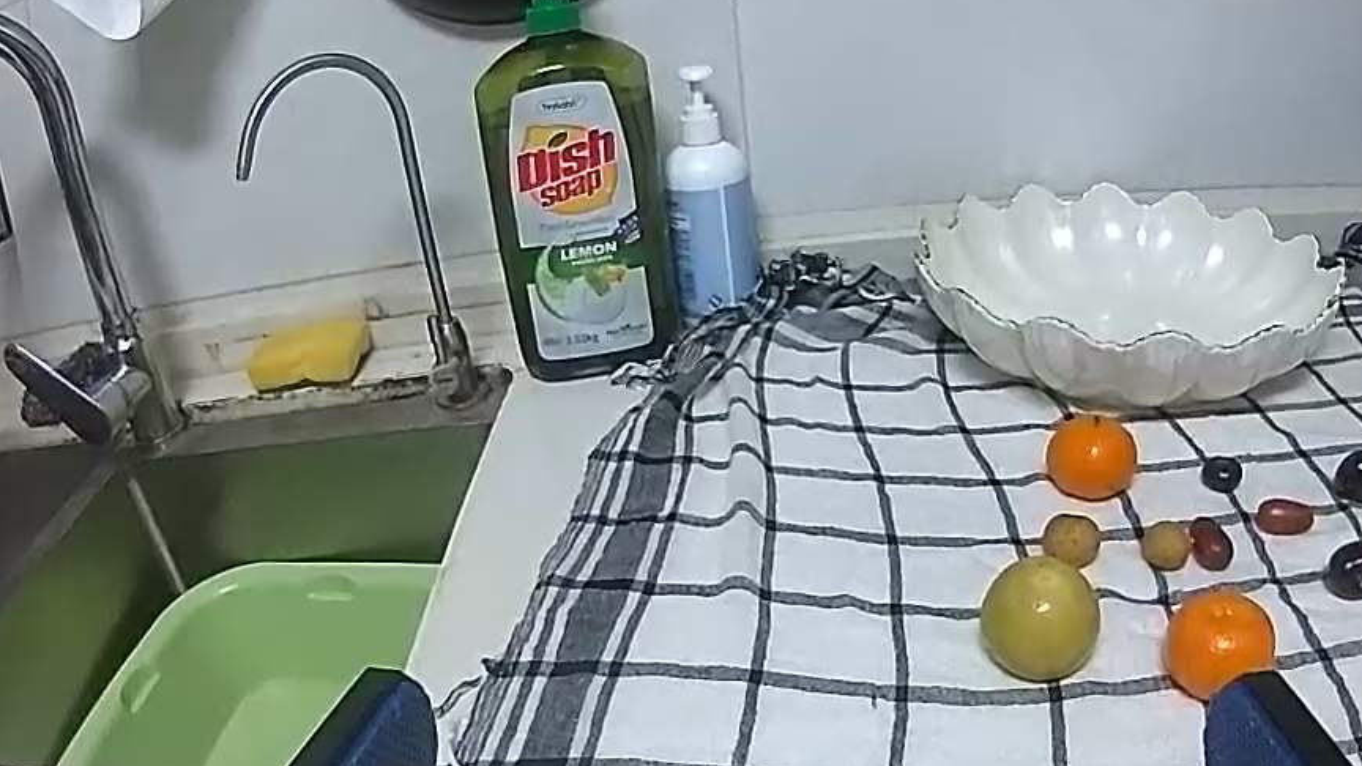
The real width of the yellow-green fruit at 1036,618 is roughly 4.7 cm.
